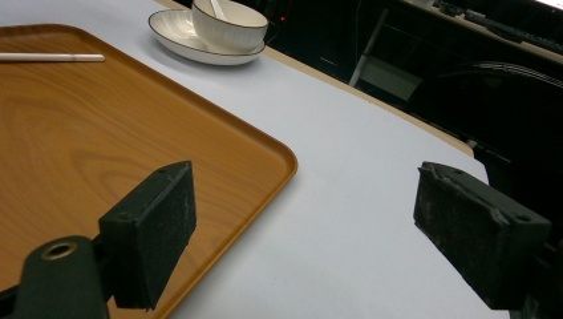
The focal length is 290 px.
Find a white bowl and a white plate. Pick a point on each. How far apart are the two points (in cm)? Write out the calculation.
White bowl: at (235, 35), depth ~ 40.3 cm
White plate: at (170, 23), depth ~ 48.5 cm
Difference in the image plane ~ 13.5 cm
Depth difference = 48.5 - 40.3 = 8.2 cm
Distance = sqrt(difference in the image plane**2 + depth difference**2) = sqrt(13.5**2 + 8.2**2) = 15.8 cm
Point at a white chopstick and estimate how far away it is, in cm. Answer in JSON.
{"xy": [81, 56], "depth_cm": 34.2}
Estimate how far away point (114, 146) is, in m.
0.255
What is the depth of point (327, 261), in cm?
22.7
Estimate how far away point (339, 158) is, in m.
0.341
